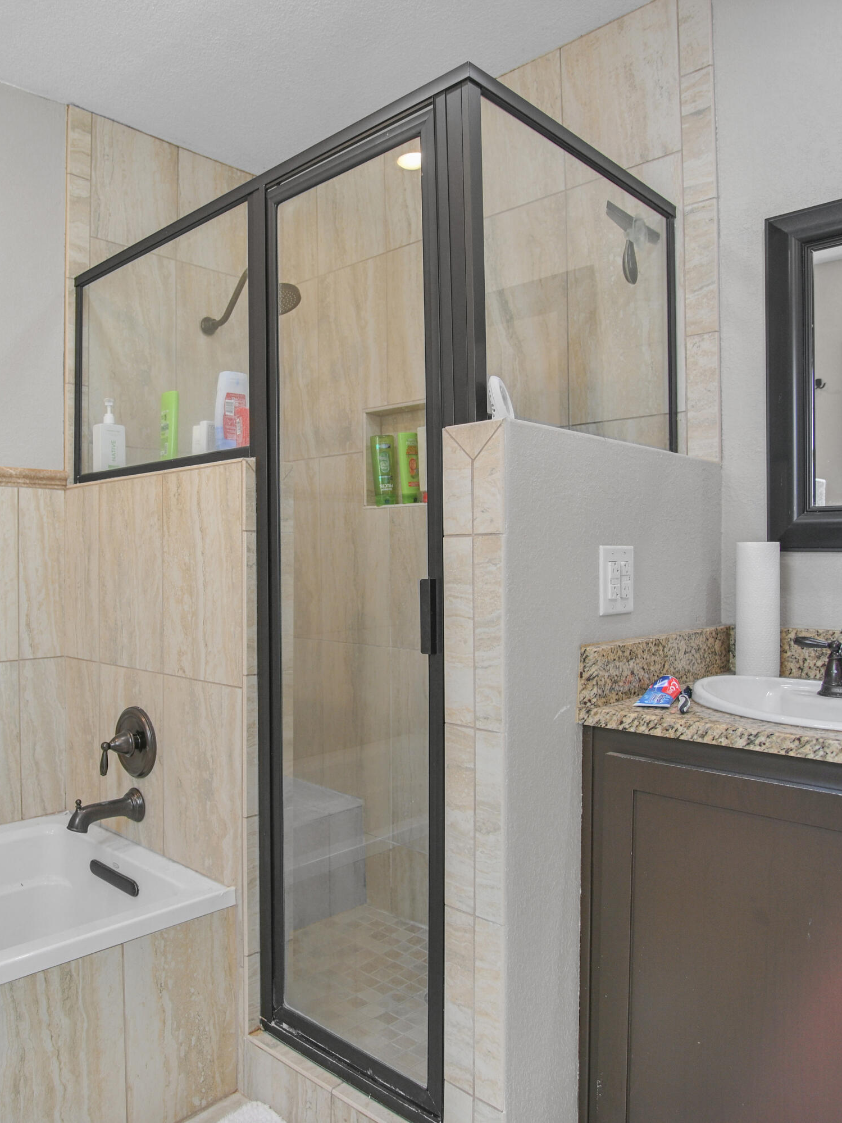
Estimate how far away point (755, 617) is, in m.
1.588
